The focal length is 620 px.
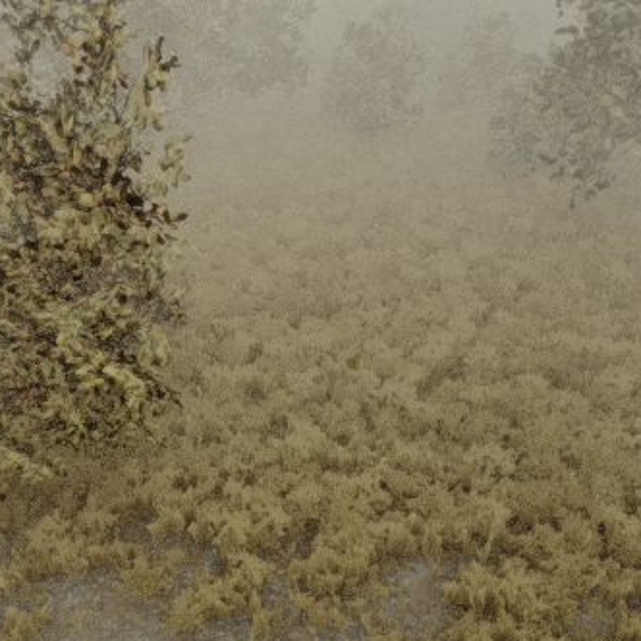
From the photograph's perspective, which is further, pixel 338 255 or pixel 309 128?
pixel 309 128

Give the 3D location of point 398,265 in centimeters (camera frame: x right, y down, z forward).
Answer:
(157, -108, 1382)

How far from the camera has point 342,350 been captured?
11173mm

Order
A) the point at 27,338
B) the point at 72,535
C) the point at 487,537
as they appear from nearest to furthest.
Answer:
1. the point at 27,338
2. the point at 72,535
3. the point at 487,537

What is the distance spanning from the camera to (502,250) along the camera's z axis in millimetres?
14914

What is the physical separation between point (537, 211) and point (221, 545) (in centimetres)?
1382

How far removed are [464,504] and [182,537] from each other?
11.7 feet

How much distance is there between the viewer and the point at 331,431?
910cm

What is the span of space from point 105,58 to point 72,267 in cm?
151

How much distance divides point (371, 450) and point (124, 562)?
4033 mm

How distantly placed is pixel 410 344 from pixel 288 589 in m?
5.87

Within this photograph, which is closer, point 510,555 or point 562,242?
point 510,555

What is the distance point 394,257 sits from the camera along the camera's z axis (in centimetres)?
1350

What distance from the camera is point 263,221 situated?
16.0 metres

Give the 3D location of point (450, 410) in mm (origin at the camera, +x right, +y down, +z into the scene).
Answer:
(1951, 1438, 9831)

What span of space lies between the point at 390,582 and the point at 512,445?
3.37 meters

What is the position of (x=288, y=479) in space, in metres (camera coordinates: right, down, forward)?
(-0.44, 2.14, 8.04)

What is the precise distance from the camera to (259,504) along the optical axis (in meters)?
7.10

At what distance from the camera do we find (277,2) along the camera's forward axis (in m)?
24.9

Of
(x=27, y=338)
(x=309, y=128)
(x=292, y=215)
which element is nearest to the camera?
(x=27, y=338)

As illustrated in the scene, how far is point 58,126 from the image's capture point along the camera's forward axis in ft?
13.3

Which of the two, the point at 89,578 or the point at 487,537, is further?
the point at 487,537
